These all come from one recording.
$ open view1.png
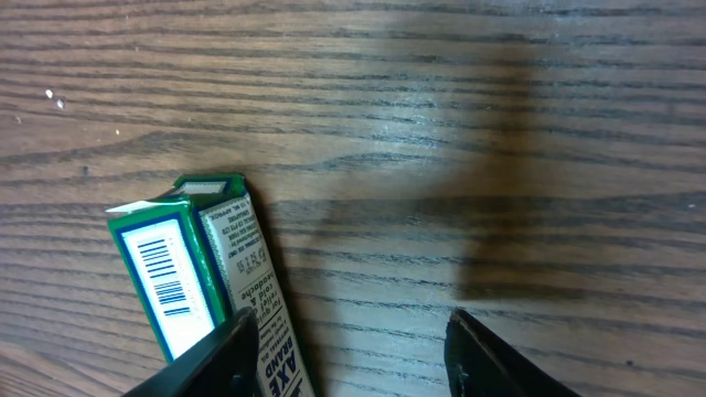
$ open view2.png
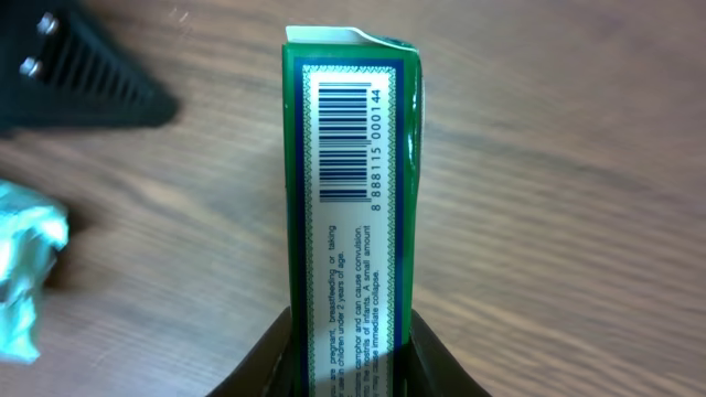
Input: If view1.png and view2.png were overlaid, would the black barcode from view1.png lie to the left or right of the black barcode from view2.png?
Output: Left
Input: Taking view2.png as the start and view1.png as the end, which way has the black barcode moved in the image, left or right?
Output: Left
